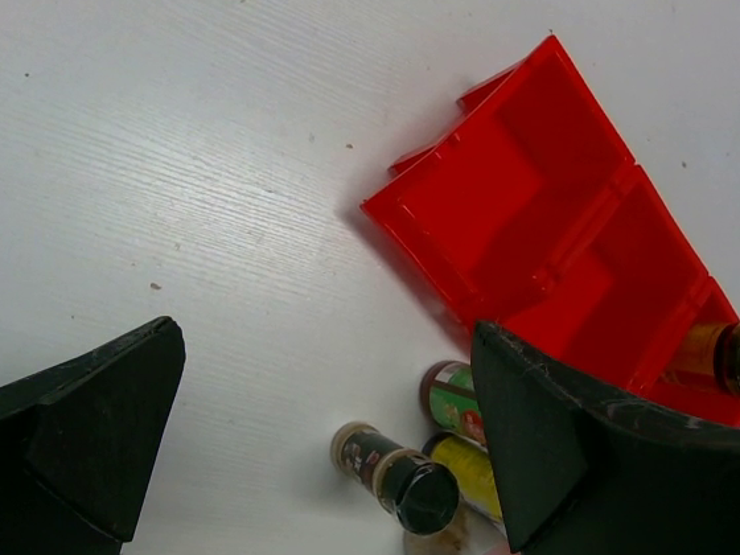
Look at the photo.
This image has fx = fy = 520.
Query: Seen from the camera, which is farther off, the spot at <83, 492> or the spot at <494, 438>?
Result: the spot at <494, 438>
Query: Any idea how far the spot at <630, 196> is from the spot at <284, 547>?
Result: 37.8 cm
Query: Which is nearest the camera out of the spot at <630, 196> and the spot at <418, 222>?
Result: the spot at <418, 222>
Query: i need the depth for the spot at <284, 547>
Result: 36.7 cm
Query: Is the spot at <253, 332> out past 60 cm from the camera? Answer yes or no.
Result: no
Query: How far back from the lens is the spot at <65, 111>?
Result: 31.0 cm
